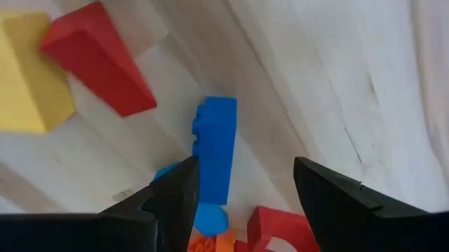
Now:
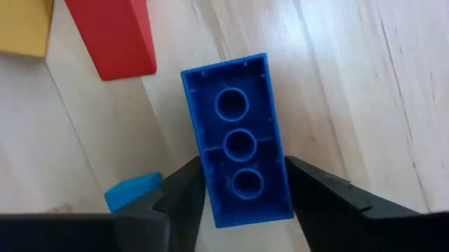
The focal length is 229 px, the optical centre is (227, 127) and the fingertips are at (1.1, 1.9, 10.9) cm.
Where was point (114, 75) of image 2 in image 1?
[130, 113]
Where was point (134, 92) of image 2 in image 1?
[146, 120]
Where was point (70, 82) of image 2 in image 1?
[101, 121]
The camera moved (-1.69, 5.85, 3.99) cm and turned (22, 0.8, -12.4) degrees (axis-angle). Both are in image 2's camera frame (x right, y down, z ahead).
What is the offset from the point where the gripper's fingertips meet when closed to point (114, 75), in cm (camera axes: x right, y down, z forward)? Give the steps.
In image 1: (130, 113)
Lens distortion: small
With the camera's turn undone = (130, 113) rotated by (-22, -0.8, 12.4) degrees = (119, 181)
Disparity in y = 181 - 75 = 106 px
Pixels from centre = 181 - 127 = 54 px
Depth = (focal length · move down - pixels from centre · move ahead) / disparity = (229 · 5.85 - 54 · 3.99) / 106 = (1339.65 - 215.46) / 106 = 1124.19 / 106 = 10.6 cm
Right of the camera = (x - centre x) · depth / focal length = (114 - 227) · 10.6 / 229 = -5.2 cm
Down from the camera = (y - centre y) · depth / focal length = (75 - 127) · 10.6 / 229 = -2.4 cm
From the fingertips = (right, down, depth) - fingertips = (-5.2, -2.4, 10.6) - (1.1, 1.9, 10.9) = (-6.3, -4.3, -0.3) cm
Between the fingers? no
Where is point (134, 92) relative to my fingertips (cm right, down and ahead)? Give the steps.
In image 1: (146, 120)
Lens distortion: small
With the camera's turn undone = (146, 120) rotated by (-22, -0.8, 12.4) degrees = (132, 192)
Disparity in y = 192 - 92 = 100 px
Pixels from centre = 192 - 127 = 65 px
Depth = (focal length · move down - pixels from centre · move ahead) / disparity = (229 · 5.85 - 65 · 3.99) / 100 = (1339.65 - 259.35) / 100 = 1080.3 / 100 = 10.8 cm
Right of the camera = (x - centre x) · depth / focal length = (134 - 227) · 10.8 / 229 = -4.4 cm
Down from the camera = (y - centre y) · depth / focal length = (92 - 127) · 10.8 / 229 = -1.7 cm
From the fingertips = (right, down, depth) - fingertips = (-4.4, -1.7, 10.8) - (1.1, 1.9, 10.9) = (-5.5, -3.6, -0.1) cm
Between the fingers? no
